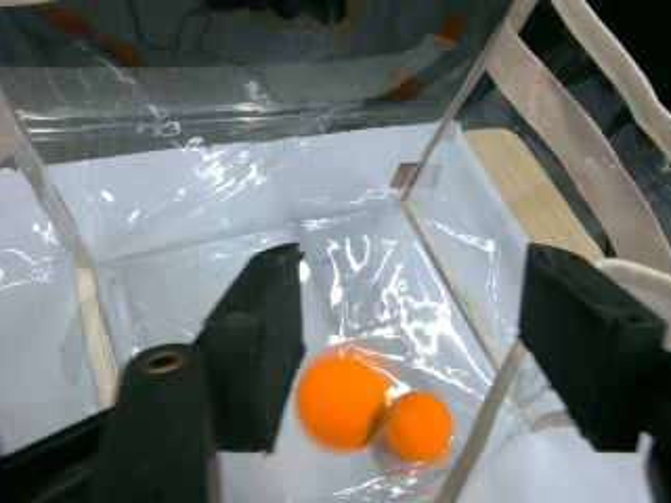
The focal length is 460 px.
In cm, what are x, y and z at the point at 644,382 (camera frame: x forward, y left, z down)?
(6.9, -5.0, 2.1)

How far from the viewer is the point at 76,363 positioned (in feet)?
0.89

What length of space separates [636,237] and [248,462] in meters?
0.23

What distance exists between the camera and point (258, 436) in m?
0.07

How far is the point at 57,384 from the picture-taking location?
0.26 meters

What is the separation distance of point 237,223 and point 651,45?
52.59 inches

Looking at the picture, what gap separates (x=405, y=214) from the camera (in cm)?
38.0

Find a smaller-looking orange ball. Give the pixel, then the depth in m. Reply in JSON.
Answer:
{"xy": [418, 426], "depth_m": 0.260}

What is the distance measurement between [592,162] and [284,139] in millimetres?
238

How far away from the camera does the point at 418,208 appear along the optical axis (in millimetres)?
382

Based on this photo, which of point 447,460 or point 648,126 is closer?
point 648,126

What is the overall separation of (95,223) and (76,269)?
1.28 inches

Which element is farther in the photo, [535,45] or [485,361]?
[485,361]

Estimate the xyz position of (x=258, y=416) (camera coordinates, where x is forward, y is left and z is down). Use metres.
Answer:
(0.071, 0.012, 0.025)

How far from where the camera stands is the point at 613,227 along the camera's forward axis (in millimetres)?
201

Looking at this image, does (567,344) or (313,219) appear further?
(313,219)

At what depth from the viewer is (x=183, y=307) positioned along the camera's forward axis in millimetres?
302

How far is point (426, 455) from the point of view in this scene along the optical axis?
260mm
